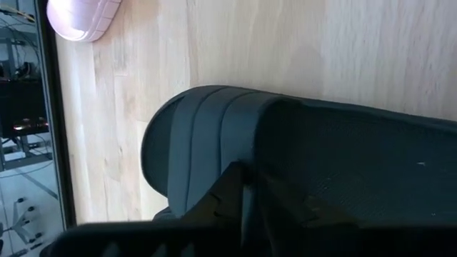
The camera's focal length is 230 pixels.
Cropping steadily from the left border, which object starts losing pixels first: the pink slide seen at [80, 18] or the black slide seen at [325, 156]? the pink slide
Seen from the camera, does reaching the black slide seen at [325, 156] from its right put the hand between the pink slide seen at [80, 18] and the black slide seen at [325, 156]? no
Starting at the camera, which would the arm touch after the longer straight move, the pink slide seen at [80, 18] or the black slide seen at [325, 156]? the pink slide
